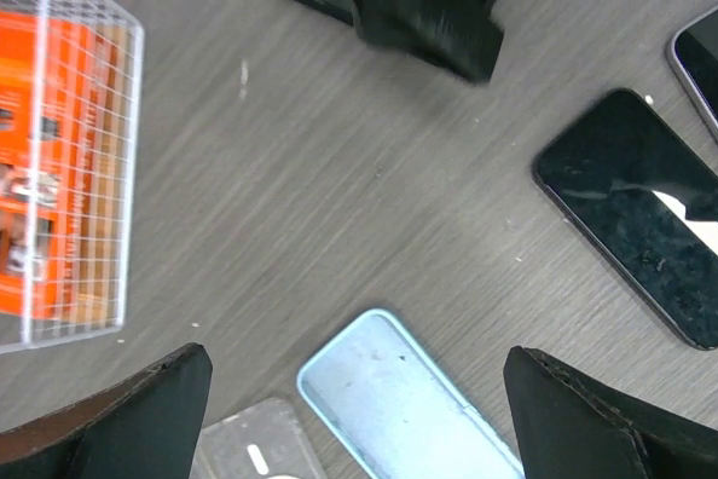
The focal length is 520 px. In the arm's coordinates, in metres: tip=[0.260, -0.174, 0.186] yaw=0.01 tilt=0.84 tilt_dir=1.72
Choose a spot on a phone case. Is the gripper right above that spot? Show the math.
Phone case: pixel (395, 411)
Spot straight below the gripper: (414, 310)
Gap right in the image ≈ -0.012 m
Gap up in the image ≈ -0.064 m
Image right, in the arm's axes = (cos(yaw), sin(yaw)) = (cos(0.01), sin(0.01)) = (1.000, 0.010)
Image up, in the arm's axes = (-sin(yaw), cos(yaw)) = (-0.010, 1.000)
Move = gap right * image right + gap up * image up = -0.012 * (1.000, 0.010) + (-0.064) * (-0.010, 1.000) = (-0.011, -0.064) m
New position = tip + move = (0.260, -0.174) + (-0.011, -0.064) = (0.249, -0.238) m
Distance to move = sqrt((-0.011)^2 + (-0.064)^2) = 0.065 m
Lined up (within 0.02 m)? 0.065 >= 0.02, so no
